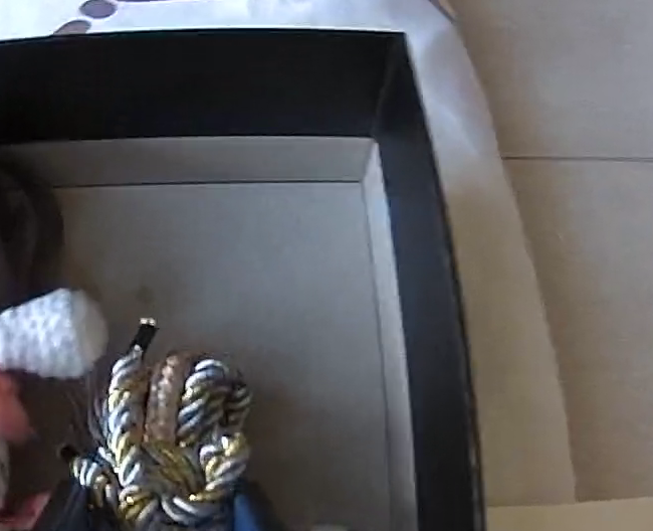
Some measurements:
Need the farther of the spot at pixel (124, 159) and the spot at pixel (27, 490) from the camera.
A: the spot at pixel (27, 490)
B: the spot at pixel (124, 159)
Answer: B
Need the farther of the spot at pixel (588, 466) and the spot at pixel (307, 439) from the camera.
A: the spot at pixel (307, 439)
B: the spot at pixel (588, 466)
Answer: B
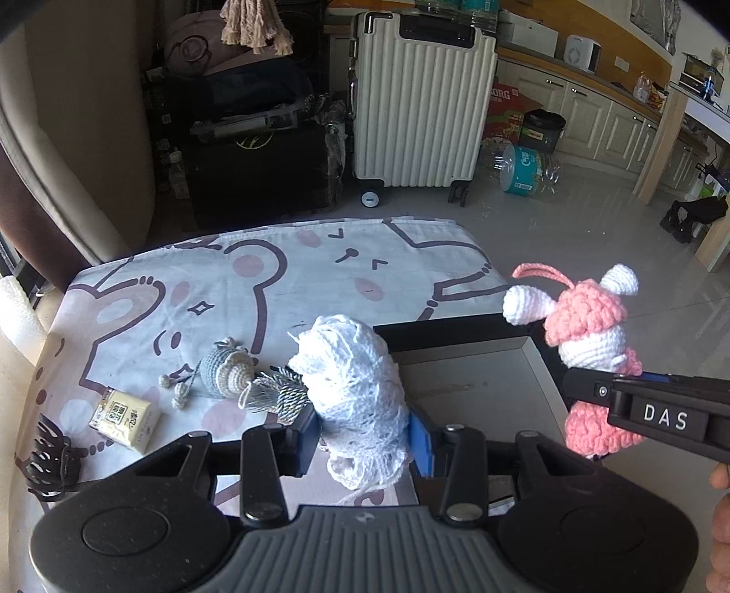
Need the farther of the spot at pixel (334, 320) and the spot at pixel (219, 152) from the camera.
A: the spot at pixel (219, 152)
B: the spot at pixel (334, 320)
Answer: A
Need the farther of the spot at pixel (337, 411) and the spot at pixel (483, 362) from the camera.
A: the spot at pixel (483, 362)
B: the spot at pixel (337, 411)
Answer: A
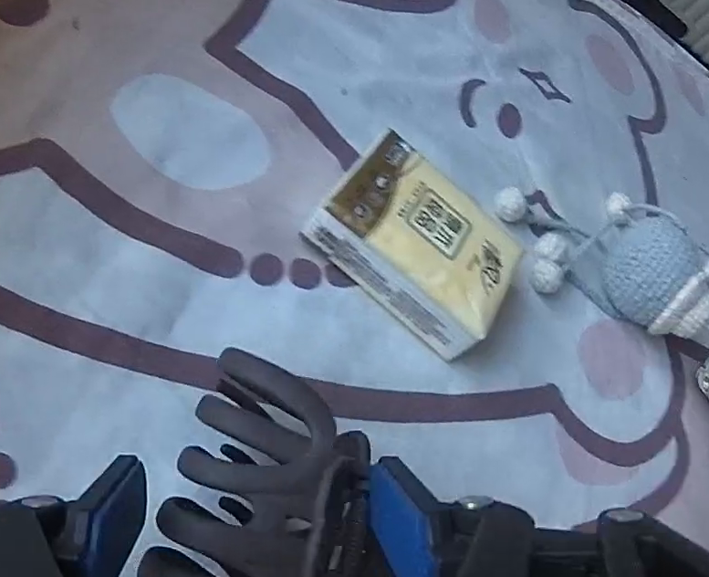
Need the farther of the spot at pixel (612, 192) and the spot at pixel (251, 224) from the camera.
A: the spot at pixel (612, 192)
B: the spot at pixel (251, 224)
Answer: A
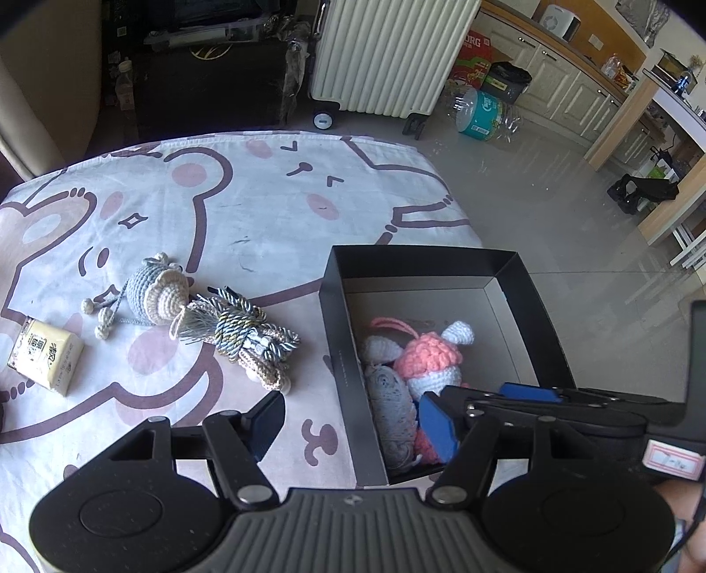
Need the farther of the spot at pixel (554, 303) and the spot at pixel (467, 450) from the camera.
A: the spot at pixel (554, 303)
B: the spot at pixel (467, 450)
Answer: A
